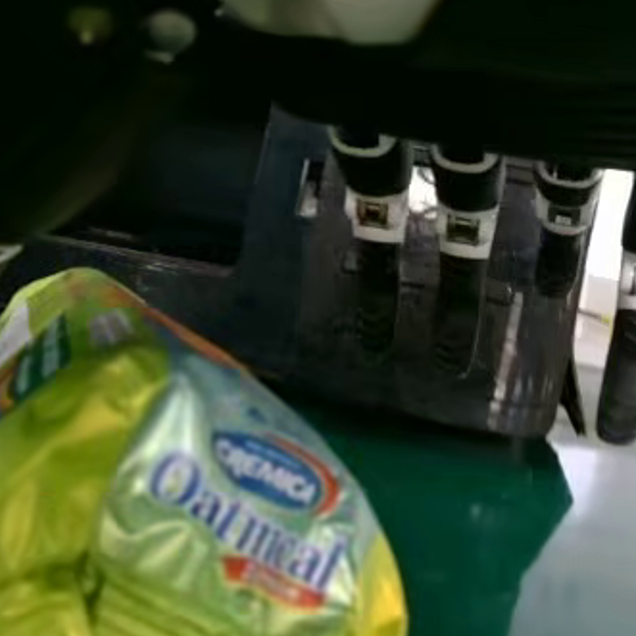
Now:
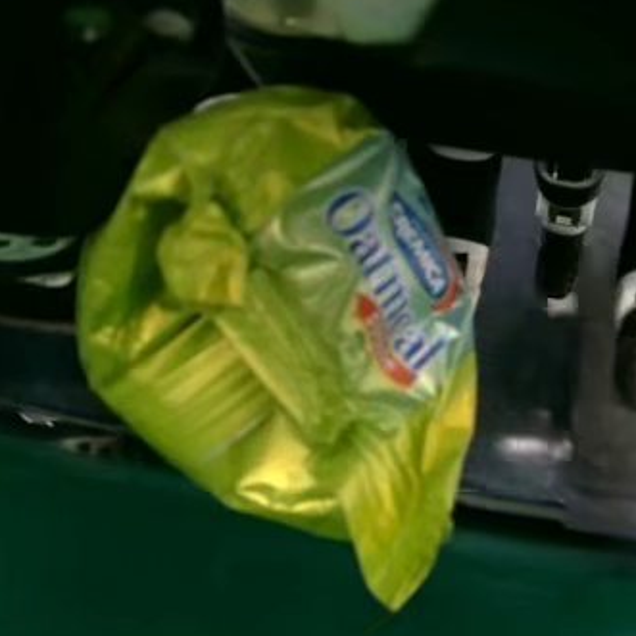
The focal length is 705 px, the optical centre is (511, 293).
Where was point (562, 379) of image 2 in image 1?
[304, 272]
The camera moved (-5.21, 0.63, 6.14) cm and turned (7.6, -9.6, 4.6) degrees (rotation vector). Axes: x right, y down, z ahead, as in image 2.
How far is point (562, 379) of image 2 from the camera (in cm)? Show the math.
Match in image 1: (304, 272)
Lens distortion: small
Corrected for the turn = (304, 272) rotated by (-7.6, 9.6, -4.6) degrees = (429, 377)
Parallax in x = 429 - 562 = -133 px
Pixels from centre = 429 - 511 = -82 px
Depth = (focal length * move right - pixels from centre * move ahead) / parallax = (705 * (-5.21) - (-82) * 6.14) / (-133) = (-3673.05 - (-503.48)) / (-133) = -3169.57 / (-133) = 23.8 cm
